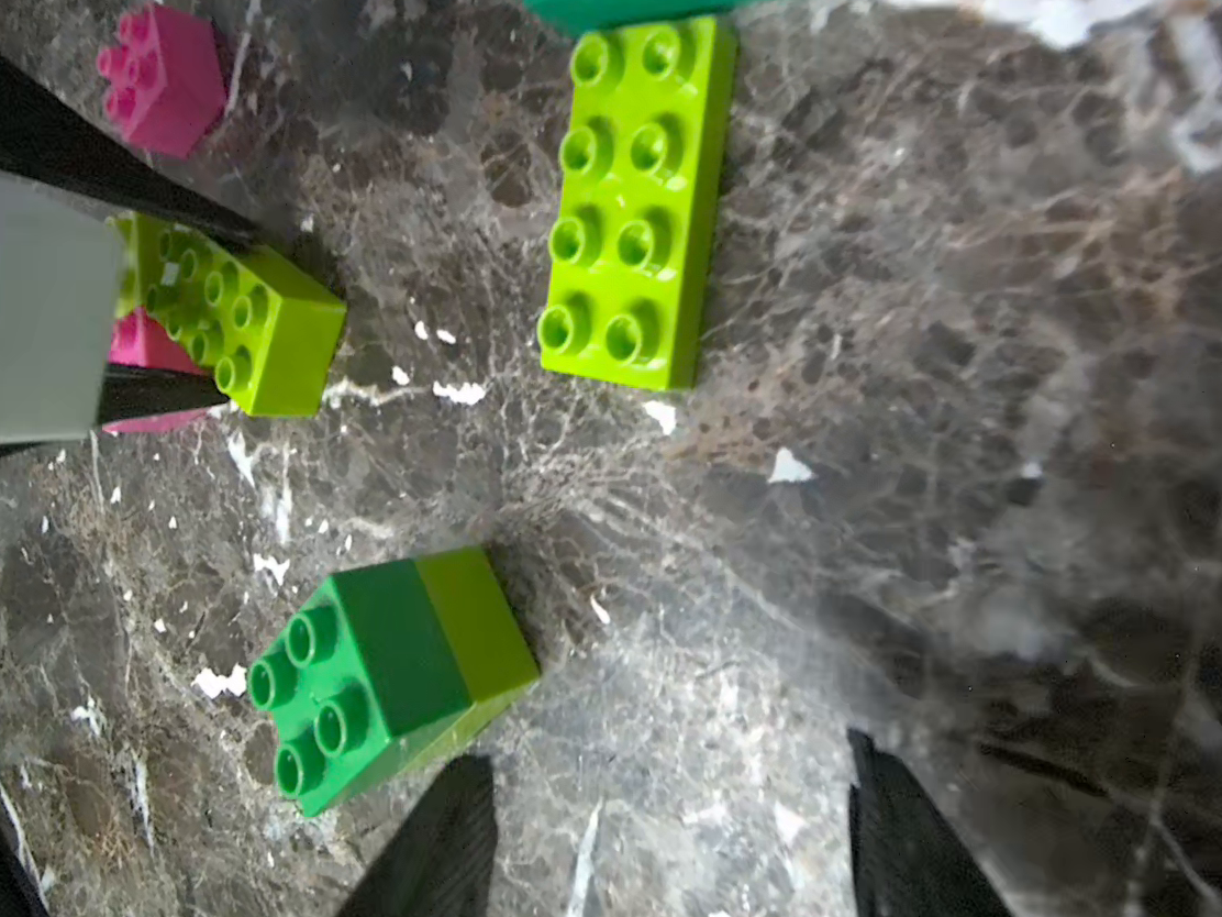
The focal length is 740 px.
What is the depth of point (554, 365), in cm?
14.8
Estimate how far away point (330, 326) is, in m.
0.201
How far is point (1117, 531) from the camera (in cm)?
10.4
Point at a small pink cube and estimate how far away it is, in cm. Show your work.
Location: (164, 101)
Edges: (98, 57), (225, 103)
Apparent size = √((225 − 98)² + (103 − 57)²) = 135 px
Real size ≈ 4.2 cm
Depth = focal length × real size / apparent size = 740 × 4.2 / 135 = 23.0 cm
